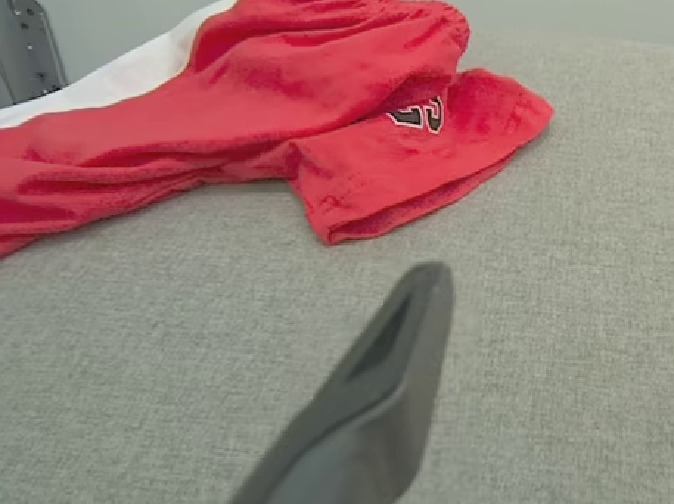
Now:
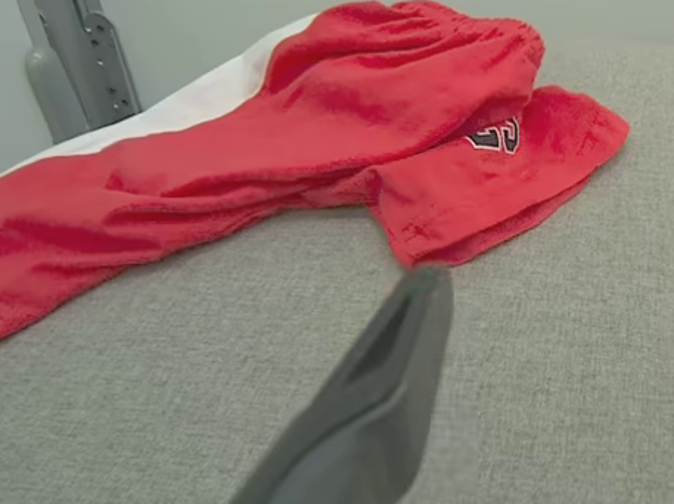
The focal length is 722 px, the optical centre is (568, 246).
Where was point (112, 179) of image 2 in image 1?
[29, 150]
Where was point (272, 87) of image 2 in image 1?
[197, 65]
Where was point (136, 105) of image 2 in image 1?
[63, 86]
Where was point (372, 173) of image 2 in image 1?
[291, 147]
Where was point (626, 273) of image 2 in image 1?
[540, 246]
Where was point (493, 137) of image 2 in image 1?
[415, 116]
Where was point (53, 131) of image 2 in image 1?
out of view
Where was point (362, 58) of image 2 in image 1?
[286, 36]
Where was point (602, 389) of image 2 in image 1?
[509, 353]
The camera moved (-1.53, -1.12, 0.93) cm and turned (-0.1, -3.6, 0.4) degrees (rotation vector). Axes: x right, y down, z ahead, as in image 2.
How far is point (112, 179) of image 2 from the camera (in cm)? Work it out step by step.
Match in image 1: (29, 150)
Lens distortion: too large to triangulate
Estimated depth ≈ 31.2 cm
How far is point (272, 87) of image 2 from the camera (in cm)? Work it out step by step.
Match in image 1: (197, 65)
Lens distortion: small
With the camera's turn undone = (197, 65) rotated by (0.1, 3.6, -0.4) degrees = (251, 71)
Parallax in x = 251 − 272 = -21 px
Pixels from centre = 251 − 568 = -317 px
Depth = (focal length × move right − pixels from centre × move ahead) / parallax = (722 × (-1.53) − (-317) × 0.93) / (-21) = (-1104.66 − (-294.81)) / (-21) = -809.85 / (-21) = 38.6 cm
